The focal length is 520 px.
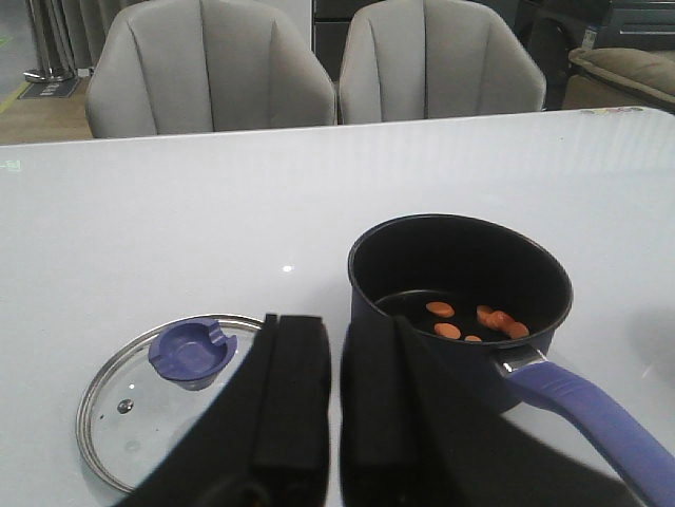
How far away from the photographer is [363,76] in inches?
44.55

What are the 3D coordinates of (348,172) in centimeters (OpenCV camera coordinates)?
(1.5, -8.5, 76.7)

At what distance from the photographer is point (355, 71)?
3.670ft

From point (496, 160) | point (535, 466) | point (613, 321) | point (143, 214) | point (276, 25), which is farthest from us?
point (276, 25)

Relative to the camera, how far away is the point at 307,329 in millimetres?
104

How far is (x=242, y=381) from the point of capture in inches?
3.40

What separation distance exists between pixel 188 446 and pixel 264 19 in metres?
1.141

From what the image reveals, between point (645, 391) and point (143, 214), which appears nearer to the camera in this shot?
point (645, 391)

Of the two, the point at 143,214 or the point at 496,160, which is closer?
the point at 143,214

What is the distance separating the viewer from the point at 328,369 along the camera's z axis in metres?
0.101

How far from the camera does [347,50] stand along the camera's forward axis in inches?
44.80

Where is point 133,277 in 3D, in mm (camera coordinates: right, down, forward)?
(-211, 49, 536)

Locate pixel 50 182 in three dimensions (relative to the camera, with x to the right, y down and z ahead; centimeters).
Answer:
(-39.1, -6.5, 70.7)

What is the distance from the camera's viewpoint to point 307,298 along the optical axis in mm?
509

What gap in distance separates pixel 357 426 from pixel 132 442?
34.7 centimetres

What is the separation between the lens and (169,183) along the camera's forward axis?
28.25 inches

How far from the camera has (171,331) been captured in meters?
0.388

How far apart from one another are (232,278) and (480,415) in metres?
0.479

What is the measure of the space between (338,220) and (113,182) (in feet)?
1.052

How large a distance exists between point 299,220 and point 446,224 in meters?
0.224

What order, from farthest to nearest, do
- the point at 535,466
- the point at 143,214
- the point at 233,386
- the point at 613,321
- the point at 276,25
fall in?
the point at 276,25 > the point at 143,214 > the point at 613,321 > the point at 233,386 > the point at 535,466

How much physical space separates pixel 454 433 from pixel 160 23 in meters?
1.140

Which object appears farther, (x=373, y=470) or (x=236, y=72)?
(x=236, y=72)
